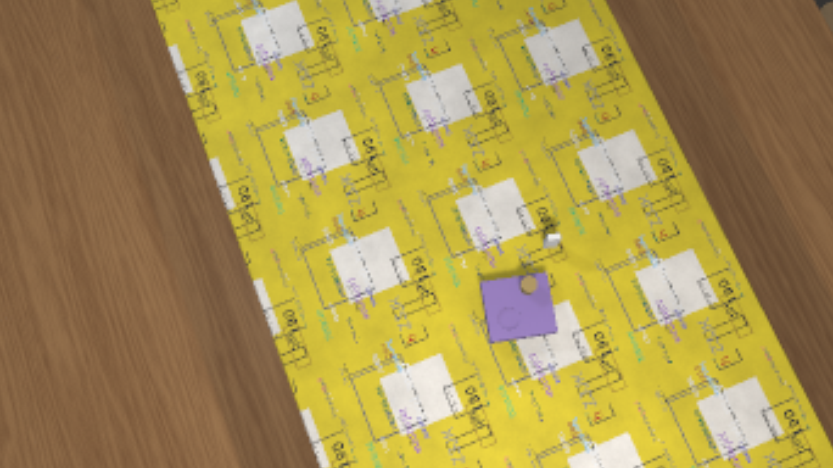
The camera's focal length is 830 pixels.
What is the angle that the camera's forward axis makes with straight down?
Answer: 13°
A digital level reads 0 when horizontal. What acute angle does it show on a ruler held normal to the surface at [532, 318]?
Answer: 89°
